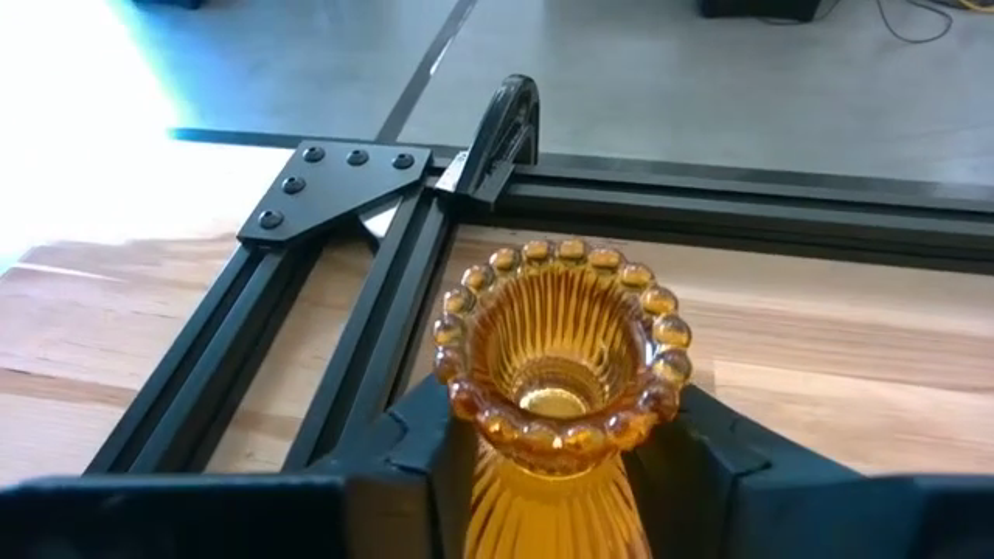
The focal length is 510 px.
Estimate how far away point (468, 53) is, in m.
2.05
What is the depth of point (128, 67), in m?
2.14
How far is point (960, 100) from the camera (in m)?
1.68
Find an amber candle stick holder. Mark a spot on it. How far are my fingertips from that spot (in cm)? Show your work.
Where the fingertips would meet: at (547, 372), depth ≈ 11.0 cm
Amber candle stick holder: at (564, 333), depth ≈ 9.3 cm
Ahead = object depth − fingertip depth = 9.3 − 11.0 = -1.7 cm
Right of the fingertips ≈ 0.2 cm
Down from the fingertips ≈ -1.0 cm
Total distance = √(ahead² + right² + down²) = √((-1.7)² + 0.2² + (-1.0)²) = 2.0 cm
